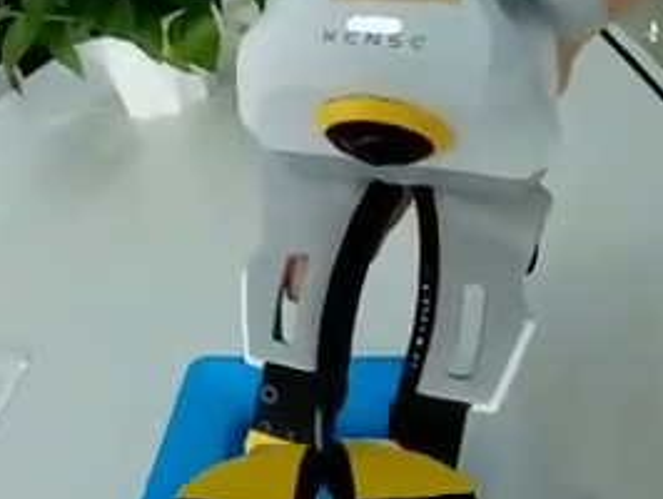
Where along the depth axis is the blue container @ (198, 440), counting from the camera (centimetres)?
Depth: 23.5 cm.
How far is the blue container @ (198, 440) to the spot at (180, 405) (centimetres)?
approx 2.1 cm
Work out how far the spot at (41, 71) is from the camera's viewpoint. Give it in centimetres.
Roughly 105.3 cm.
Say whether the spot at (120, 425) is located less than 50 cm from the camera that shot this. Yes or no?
yes
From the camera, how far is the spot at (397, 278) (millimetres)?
344 mm.
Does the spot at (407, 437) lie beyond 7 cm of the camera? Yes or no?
yes
